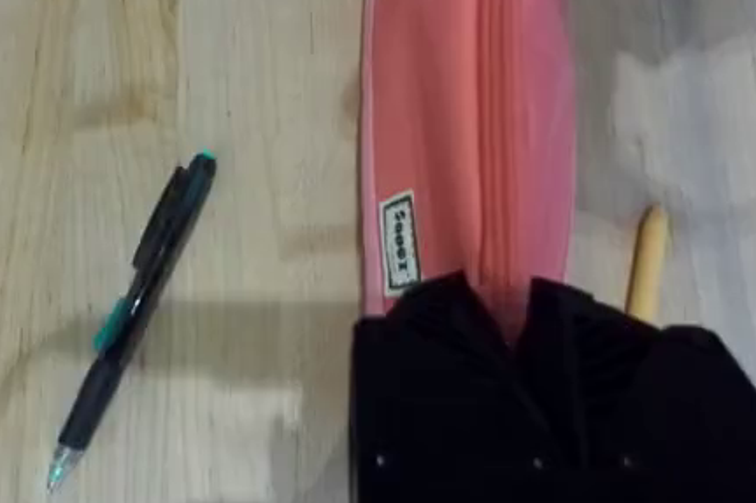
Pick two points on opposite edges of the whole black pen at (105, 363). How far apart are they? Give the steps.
Real span ≈ 14.7 cm
Opposite edges: (47, 487), (205, 151)
Span in the image = √((205 − 47)² + (487 − 151)²) = 371 px
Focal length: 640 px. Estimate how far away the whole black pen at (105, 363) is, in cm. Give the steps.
Distance from the camera = focal length × real span ÷ span in the image = 640 × 14.7 ÷ 371 = 25.4 cm
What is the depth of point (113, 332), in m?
0.257
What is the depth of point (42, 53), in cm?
28.7
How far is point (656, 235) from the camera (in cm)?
28.0
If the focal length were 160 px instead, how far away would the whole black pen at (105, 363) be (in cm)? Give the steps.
Distance from the camera = focal length × real span ÷ span in the image = 160 × 14.7 ÷ 371 = 6.3 cm
